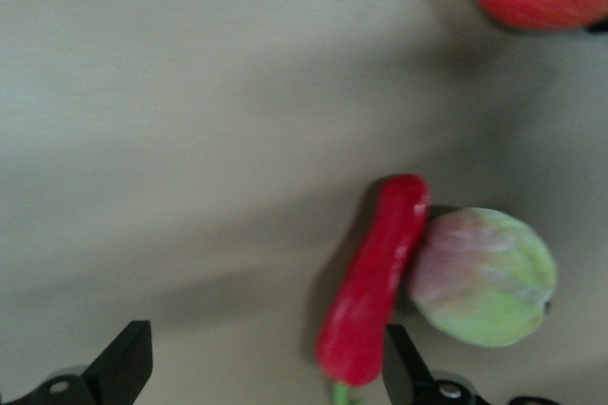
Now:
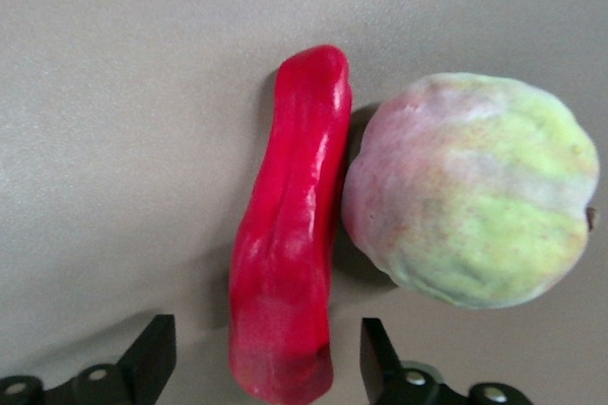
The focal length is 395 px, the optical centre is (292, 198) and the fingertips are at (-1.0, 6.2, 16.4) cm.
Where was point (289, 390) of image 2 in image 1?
[358, 374]
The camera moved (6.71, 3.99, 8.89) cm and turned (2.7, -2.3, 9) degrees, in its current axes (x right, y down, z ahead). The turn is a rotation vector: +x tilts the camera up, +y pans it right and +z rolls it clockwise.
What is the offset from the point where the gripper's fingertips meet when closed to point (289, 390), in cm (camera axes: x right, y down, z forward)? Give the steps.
Match in image 1: (358, 374)
Lens distortion: small
Corrected for the turn = (358, 374) rotated by (-2.7, 2.3, -9) degrees = (405, 384)
Shift in x = 405 - 289 = 116 px
Pixels from centre = 405 - 292 = 113 px
Depth = (focal length * move right - pixels from centre * move ahead) / shift = (395 * 6.71 - 113 * 8.89) / 116 = (2650.45 - 1004.57) / 116 = 1645.88 / 116 = 14.2 cm
Right of the camera = (x - centre x) * depth / focal length = (289 - 292) * 14.2 / 395 = -0.1 cm
Down from the camera = (y - centre y) * depth / focal length = (390 - 198) * 14.2 / 395 = 6.9 cm
Offset = (right, down, depth) - fingertips = (-0.1, 6.9, 14.2) - (-1.0, 6.2, 16.4) = (0.9, 0.7, -2.2) cm
Would closing now pinch that exact spot? yes
